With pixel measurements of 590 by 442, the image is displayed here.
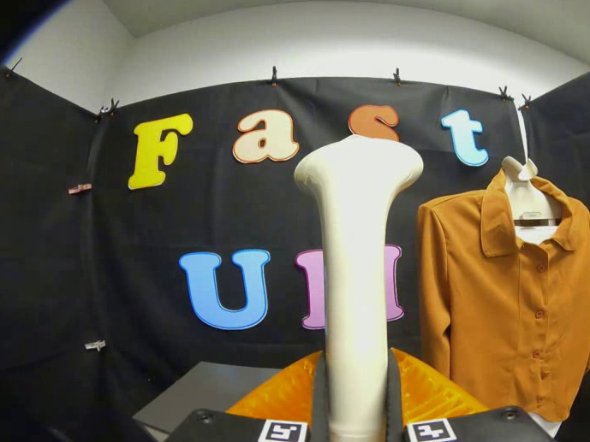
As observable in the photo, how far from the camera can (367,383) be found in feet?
0.32

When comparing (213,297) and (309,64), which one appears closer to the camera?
(213,297)

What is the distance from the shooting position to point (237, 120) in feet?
3.21

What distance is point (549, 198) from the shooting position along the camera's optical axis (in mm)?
368

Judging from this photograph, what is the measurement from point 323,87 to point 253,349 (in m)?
1.16

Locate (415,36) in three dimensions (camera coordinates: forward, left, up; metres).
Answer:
(1.083, -0.555, 1.164)

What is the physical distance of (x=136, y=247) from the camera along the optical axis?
0.91 metres

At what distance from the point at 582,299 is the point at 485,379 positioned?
272 mm

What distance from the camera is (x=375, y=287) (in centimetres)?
12.5

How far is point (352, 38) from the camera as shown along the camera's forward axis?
108.4 cm

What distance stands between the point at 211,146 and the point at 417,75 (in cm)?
96.5

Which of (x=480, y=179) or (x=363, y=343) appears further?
(x=480, y=179)

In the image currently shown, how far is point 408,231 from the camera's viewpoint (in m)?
0.92

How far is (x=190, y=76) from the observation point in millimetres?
1054

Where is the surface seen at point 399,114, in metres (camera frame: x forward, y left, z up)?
(0.988, -0.391, 0.495)

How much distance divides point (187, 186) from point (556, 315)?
3.615ft

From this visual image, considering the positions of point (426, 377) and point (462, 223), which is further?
point (462, 223)

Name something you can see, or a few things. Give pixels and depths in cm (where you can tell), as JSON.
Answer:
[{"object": "worktop", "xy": [195, 397], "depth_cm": 42.4}, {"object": "pale hanger", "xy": [528, 202]}, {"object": "orange shirt", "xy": [513, 308], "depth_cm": 33.6}, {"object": "garment steamer", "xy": [354, 274], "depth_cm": 12.7}]
